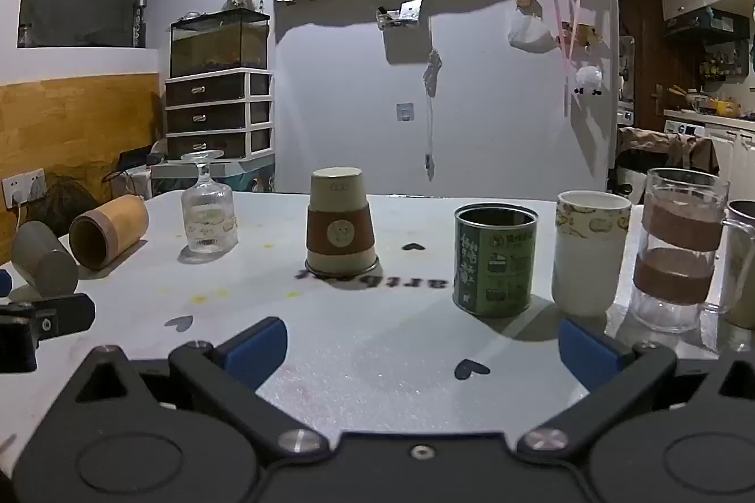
<question>I need the green tin located at (x=494, y=235) at the white paper cup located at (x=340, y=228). Do I move it left or right in the picture?
a) right
b) left</question>
<answer>b) left</answer>
<question>Would the robot find the green tin located at (x=494, y=235) too wide for its fingers, which open to 4 cm?
a) Yes
b) No</question>
<answer>a) Yes</answer>
<question>If the gripper fingers can only open to 10 cm, is the white paper cup too wide to fit between them?
a) Yes
b) No</question>
<answer>b) No</answer>
